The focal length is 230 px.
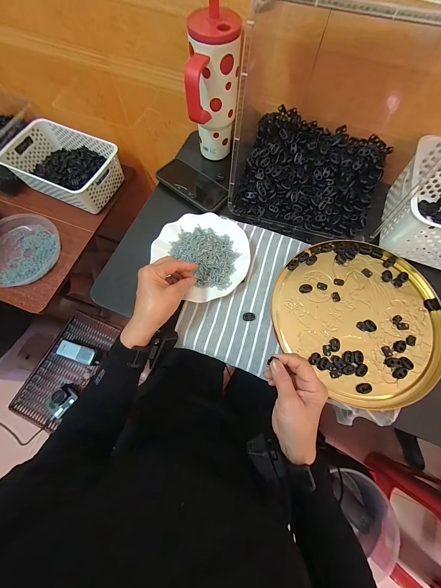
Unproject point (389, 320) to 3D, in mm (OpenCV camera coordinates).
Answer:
(304, 48, 406)

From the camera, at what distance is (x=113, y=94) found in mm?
594

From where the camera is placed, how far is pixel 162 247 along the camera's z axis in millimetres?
439

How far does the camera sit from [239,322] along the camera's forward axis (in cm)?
40.7

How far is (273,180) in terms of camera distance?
44.9 cm

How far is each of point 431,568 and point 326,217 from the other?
4.650ft

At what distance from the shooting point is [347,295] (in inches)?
16.60

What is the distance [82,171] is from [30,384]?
2.384ft

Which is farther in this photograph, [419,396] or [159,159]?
[159,159]

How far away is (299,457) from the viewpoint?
11.03 inches

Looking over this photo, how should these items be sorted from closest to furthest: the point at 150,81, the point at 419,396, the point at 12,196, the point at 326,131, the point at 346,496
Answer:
the point at 419,396 → the point at 326,131 → the point at 150,81 → the point at 346,496 → the point at 12,196

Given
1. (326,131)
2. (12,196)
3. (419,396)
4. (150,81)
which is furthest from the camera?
(12,196)

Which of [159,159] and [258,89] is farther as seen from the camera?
[159,159]

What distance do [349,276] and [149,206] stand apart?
1.427 feet

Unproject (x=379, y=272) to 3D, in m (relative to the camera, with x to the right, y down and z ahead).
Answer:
(0.307, -0.042, 0.438)

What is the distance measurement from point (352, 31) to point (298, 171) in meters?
0.195

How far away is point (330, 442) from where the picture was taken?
3.395 ft

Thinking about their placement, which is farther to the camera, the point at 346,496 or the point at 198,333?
the point at 346,496

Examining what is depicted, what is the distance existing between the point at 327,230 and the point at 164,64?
0.502 metres

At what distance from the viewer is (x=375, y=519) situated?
1.981ft

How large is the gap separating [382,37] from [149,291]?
516 millimetres

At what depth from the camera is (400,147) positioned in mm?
445

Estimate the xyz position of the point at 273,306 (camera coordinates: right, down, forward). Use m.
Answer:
(0.096, 0.024, 0.413)
